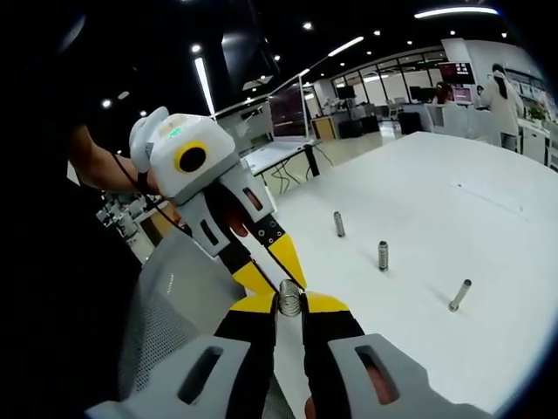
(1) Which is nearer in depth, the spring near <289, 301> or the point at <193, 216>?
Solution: the spring near <289, 301>
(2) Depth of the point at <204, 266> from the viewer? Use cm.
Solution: 33.4 cm
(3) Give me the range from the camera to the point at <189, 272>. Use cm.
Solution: 28.9 cm
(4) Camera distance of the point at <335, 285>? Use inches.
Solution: 10.9 in
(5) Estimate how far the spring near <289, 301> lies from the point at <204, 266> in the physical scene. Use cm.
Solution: 27.8 cm
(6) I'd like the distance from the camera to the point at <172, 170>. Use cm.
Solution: 11.7 cm
